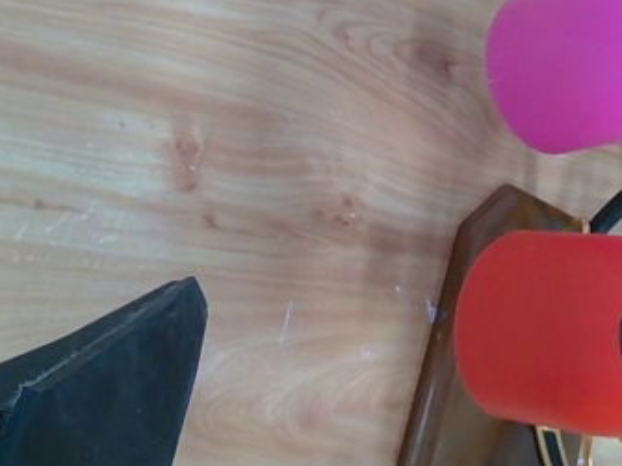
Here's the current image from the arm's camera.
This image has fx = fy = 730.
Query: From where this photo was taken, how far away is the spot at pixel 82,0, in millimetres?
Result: approximately 338 millimetres
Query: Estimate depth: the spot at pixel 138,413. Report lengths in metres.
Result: approximately 0.122 metres
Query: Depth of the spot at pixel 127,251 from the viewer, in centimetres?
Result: approximately 34.7 centimetres
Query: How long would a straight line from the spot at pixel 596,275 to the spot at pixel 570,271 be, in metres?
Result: approximately 0.010 metres
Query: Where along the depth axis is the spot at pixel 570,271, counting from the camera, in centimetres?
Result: approximately 26.8 centimetres
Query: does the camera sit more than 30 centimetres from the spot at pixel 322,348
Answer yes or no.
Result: yes
